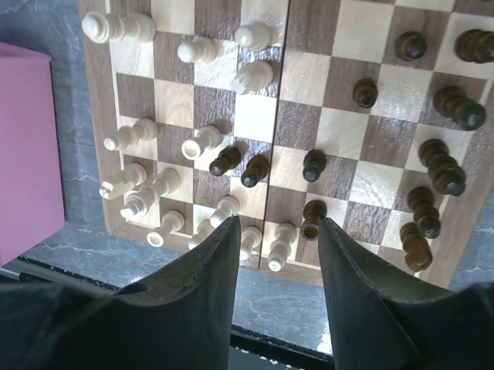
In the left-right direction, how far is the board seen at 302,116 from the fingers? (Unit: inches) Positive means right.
+0.6
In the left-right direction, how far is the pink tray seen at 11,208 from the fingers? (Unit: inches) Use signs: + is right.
-8.6
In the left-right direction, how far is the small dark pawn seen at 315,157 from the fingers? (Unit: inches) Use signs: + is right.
+0.9
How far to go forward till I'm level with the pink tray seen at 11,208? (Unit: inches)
3.0
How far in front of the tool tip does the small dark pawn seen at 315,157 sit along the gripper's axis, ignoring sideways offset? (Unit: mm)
70
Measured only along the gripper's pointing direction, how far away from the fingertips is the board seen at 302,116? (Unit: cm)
9.1
